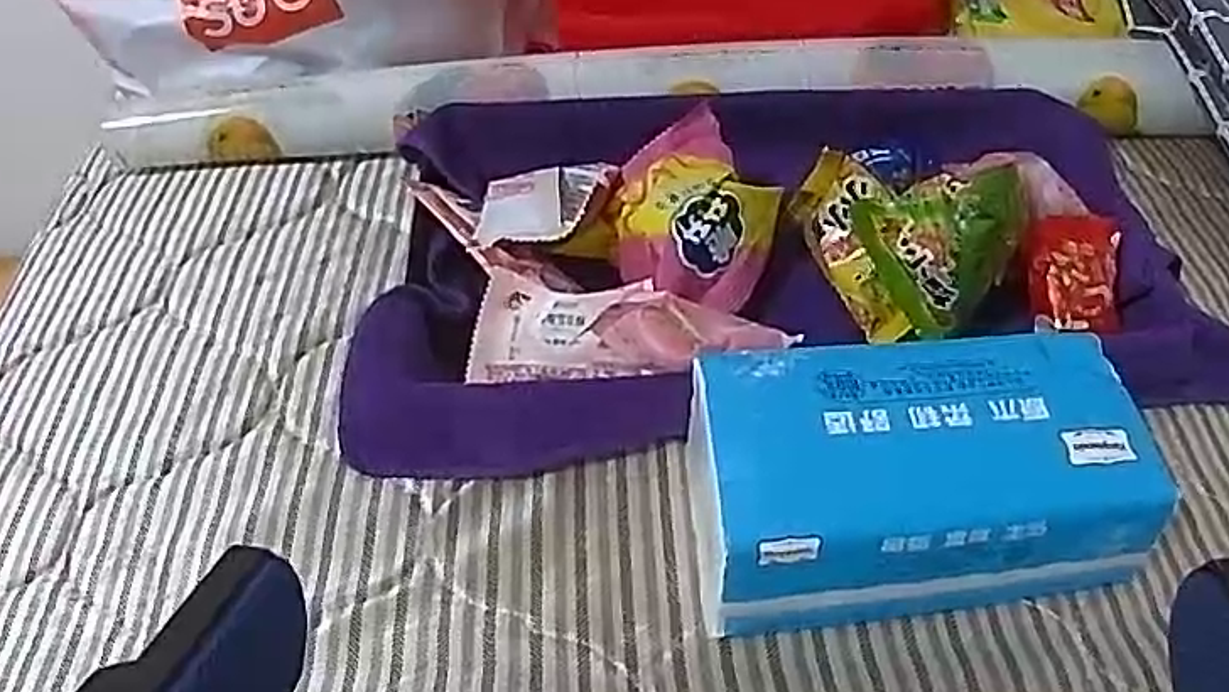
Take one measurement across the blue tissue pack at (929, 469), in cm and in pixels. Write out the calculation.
Physical size ~ 9.3 cm
Opposite edges: (914, 344), (947, 608)
Size in pixels = sqrt((947 - 914)**2 + (608 - 344)**2) = 266 px
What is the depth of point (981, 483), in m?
0.320
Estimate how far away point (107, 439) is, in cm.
37.9
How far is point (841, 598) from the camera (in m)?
0.327
